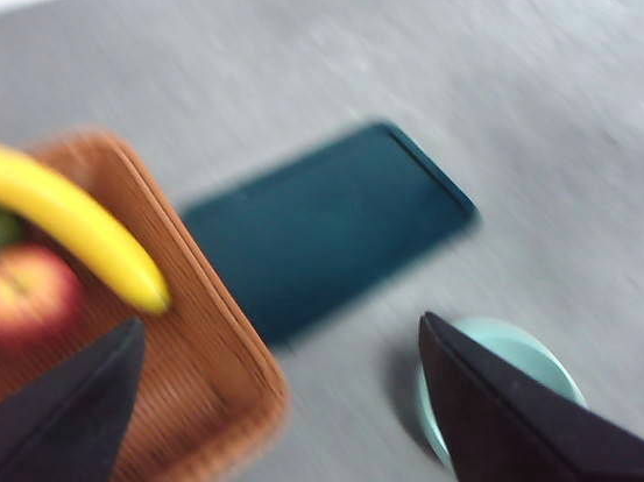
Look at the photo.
Where should a robot be, right or left of the apple, to pull it away from the side edge of the picture it's nearest? right
Taking leftward in the camera view as positive, is the sideways position of the apple minus that of the gripper positive or negative? positive
